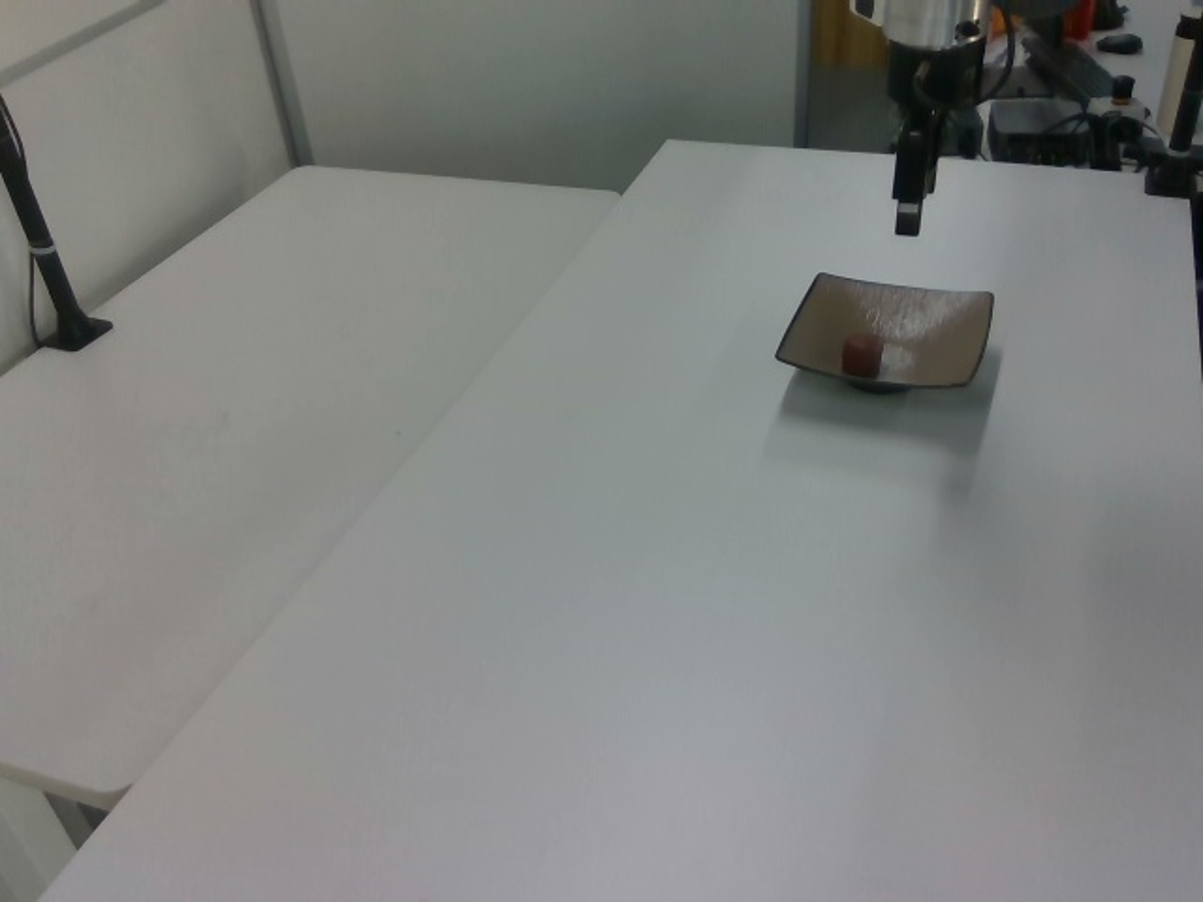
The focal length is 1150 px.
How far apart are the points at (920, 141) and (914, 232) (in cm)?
9.6
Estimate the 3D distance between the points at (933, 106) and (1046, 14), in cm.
15.7
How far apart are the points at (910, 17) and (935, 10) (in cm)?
2.1
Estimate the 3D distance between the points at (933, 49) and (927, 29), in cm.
2.5
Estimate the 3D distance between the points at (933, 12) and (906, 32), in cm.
2.8
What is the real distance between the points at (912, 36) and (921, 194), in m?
0.133
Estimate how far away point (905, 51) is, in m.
0.999
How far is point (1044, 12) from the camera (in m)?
0.846
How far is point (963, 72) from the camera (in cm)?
98.7
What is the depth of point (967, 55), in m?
0.982
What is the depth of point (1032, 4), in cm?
83.8
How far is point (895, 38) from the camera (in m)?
0.979
